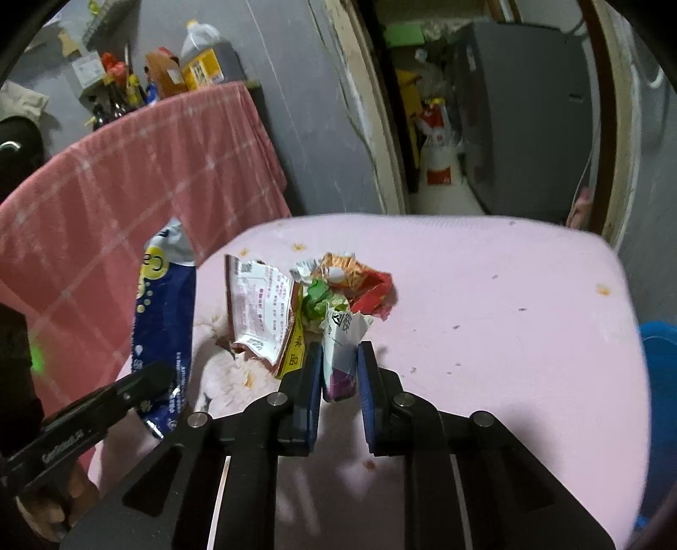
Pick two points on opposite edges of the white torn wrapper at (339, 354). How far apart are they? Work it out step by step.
Real size: about 4.0 cm
Edges: (328, 401), (350, 312)
Apparent size = sqrt((350 - 328)^2 + (401 - 312)^2) = 92 px
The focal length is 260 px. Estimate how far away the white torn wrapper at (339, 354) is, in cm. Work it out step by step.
Depth = focal length * real size / apparent size = 260 * 4.0 / 92 = 11.3 cm
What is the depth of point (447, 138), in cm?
117.4
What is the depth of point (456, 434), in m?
0.063
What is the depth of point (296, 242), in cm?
26.4
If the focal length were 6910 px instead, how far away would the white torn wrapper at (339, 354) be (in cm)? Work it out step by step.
Depth = focal length * real size / apparent size = 6910 * 4.0 / 92 = 300.4 cm
